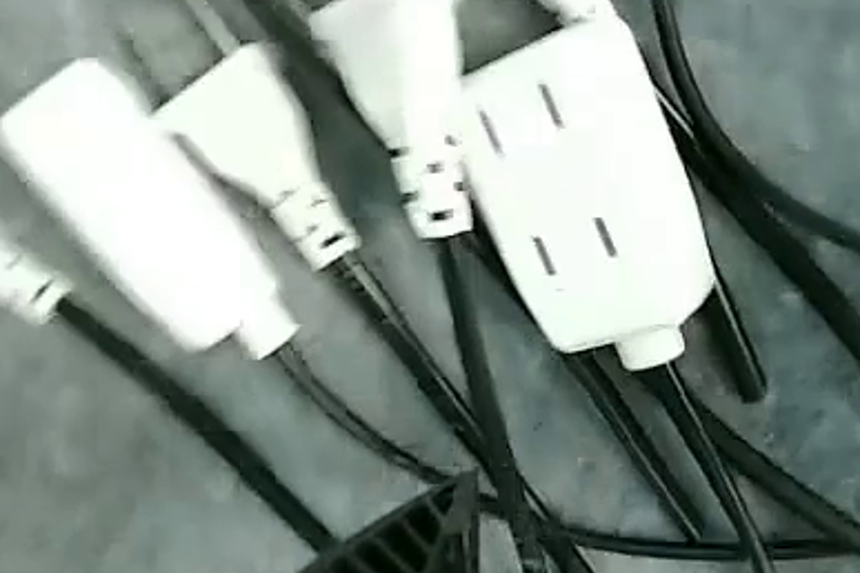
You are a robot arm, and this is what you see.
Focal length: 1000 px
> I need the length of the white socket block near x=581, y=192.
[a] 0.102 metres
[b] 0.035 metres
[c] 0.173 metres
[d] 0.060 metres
[d]
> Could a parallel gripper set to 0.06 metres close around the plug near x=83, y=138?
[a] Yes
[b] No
[a]
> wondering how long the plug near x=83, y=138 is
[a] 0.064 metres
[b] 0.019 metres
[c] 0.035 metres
[a]
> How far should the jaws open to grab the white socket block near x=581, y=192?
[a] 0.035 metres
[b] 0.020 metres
[a]
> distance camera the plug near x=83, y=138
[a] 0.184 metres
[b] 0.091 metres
[a]
